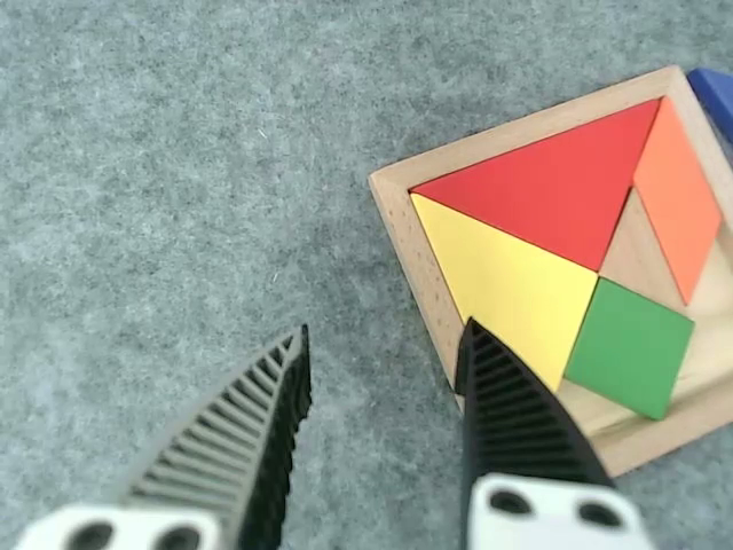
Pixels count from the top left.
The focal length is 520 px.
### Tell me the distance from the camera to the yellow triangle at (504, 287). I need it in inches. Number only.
6.4

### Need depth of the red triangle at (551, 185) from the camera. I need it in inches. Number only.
6.6

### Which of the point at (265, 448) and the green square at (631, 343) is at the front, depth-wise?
point at (265, 448)

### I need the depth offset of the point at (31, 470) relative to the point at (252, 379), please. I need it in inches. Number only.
1.7

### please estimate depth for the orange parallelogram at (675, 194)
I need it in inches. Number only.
6.6

